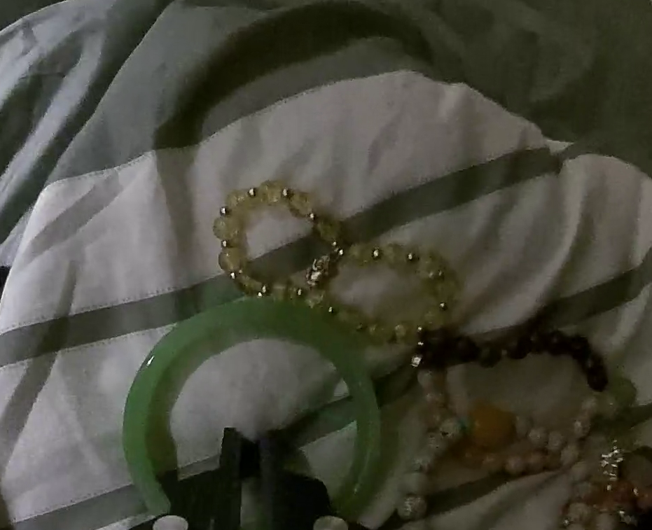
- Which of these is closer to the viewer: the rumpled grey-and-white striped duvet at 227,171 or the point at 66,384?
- The point at 66,384
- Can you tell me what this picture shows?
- A green bangle and several beaded bracelets lie on rumpled grey-and-white striped fabric, with a dark gripper at the bottom edge.
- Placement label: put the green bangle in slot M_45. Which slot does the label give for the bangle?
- Slot M_45.
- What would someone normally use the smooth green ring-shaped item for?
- It is normally worn around the wrist as jewellery.
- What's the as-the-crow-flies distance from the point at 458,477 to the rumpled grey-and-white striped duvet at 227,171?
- Approximately 11.8 centimeters
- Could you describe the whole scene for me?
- The scene is dimly lit, with creased grey-and-white striped bedding filling the view. A smooth green bangle sits near the gripper, with a pale yellow-green beaded strand just beyond it. More beaded jewellery in dark, pinkish and orange tones is gathered at the lower right.
